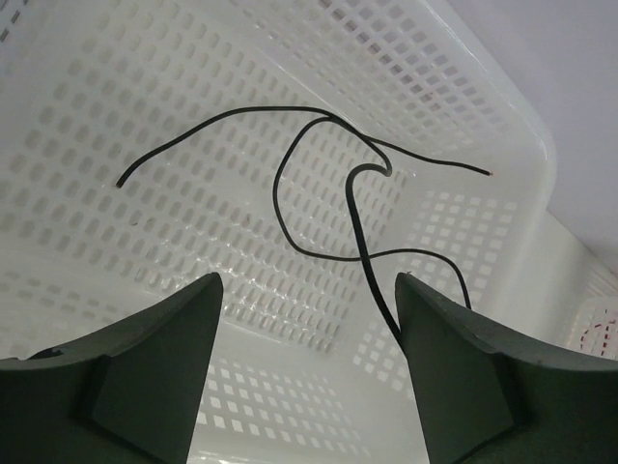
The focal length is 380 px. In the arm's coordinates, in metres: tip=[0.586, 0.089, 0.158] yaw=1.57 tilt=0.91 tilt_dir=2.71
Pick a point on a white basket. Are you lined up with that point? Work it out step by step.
White basket: pixel (103, 79)
Going straight down, the gripper lands at: (219, 248)
Error right in the image ~ -0.069 m
Error up in the image ~ 0.105 m
Image right, in the arm's axes = (cos(yaw), sin(yaw)) = (cos(1.57), sin(1.57)) = (0.001, 1.000)
Image up, in the arm's axes = (-sin(yaw), cos(yaw)) = (-1.000, 0.001)
Move = error right * image right + error up * image up = -0.069 * (0.001, 1.000) + 0.105 * (-1.000, 0.001) = (-0.105, -0.069) m
Goal = tip + move = (0.586, 0.089) + (-0.105, -0.069) = (0.481, 0.020) m
Distance to move = sqrt((-0.105)**2 + (-0.069)**2) = 0.126 m
Lined up (within 0.02 m)? 0.126 >= 0.02, so no
